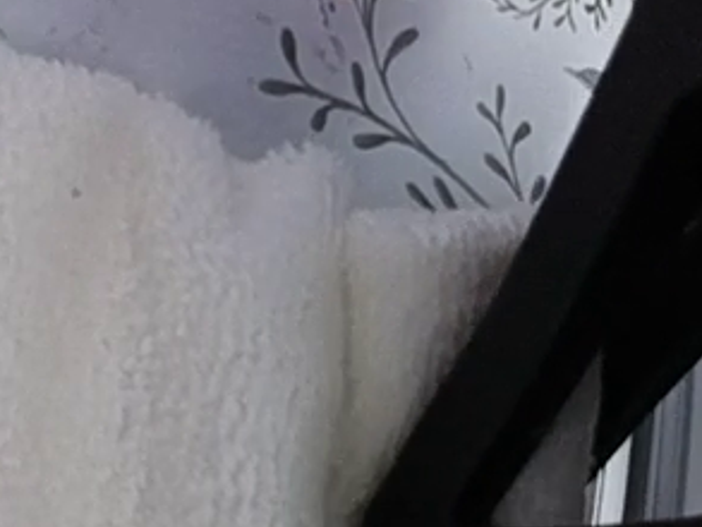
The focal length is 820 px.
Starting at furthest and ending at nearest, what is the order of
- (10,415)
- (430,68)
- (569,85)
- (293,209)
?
(569,85) > (430,68) > (293,209) > (10,415)

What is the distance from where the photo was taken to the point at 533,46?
0.534 ft

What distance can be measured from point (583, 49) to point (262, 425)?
0.424 ft

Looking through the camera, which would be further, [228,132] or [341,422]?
[228,132]

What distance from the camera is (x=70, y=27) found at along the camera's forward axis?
0.10 meters

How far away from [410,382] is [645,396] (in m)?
0.03

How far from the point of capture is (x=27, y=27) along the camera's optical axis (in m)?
0.10

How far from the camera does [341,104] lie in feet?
0.41

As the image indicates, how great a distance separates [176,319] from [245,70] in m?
0.05

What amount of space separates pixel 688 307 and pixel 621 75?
0.132 feet

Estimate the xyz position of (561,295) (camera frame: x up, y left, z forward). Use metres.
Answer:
(-0.003, -0.019, 0.073)

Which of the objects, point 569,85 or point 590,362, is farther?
point 569,85

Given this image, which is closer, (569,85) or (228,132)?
(228,132)

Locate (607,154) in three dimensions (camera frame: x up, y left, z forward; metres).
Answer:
(0.010, -0.022, 0.068)

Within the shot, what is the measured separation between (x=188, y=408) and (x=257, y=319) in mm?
12

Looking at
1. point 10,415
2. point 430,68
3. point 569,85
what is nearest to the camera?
point 10,415

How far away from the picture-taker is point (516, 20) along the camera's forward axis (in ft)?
0.53

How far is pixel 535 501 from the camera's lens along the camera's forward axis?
84 millimetres

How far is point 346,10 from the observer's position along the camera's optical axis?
0.429 feet

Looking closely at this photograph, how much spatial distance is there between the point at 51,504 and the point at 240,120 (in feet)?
0.20

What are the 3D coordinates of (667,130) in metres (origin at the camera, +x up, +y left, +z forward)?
(0.012, -0.026, 0.065)

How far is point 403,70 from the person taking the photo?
0.444 feet

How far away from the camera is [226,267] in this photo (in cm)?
8.6
